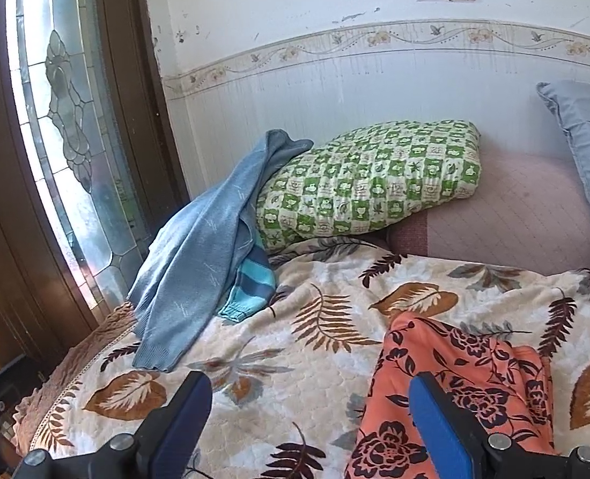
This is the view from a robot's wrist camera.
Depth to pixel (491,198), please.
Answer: ~62.7 cm.
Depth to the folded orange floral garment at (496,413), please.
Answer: ~27.5 cm.
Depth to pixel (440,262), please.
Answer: ~63.7 cm.
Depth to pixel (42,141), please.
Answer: ~75.6 cm.
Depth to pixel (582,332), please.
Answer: ~39.3 cm.
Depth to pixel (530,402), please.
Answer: ~29.4 cm.
